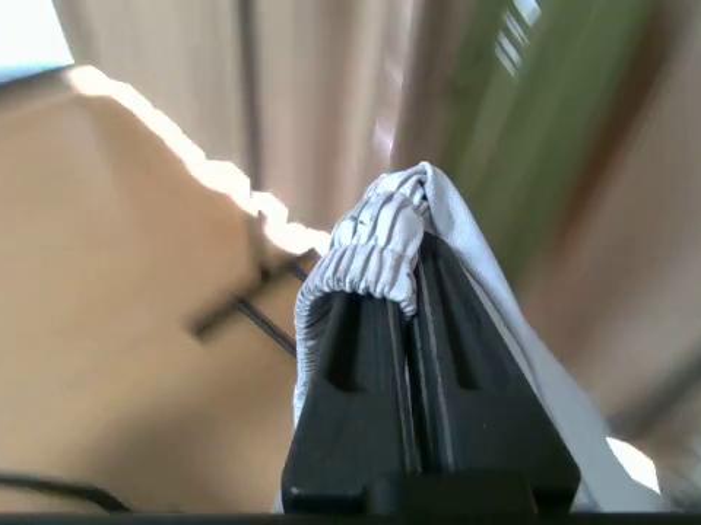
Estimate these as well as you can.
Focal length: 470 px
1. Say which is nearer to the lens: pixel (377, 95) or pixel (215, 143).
pixel (377, 95)
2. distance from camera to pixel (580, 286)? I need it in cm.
78.9 cm
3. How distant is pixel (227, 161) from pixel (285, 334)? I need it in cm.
44.4 cm
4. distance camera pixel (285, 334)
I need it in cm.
105.7 cm
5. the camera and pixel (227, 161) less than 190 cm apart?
yep
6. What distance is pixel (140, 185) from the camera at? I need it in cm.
133.4 cm
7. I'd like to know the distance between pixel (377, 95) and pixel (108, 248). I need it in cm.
79.0 cm
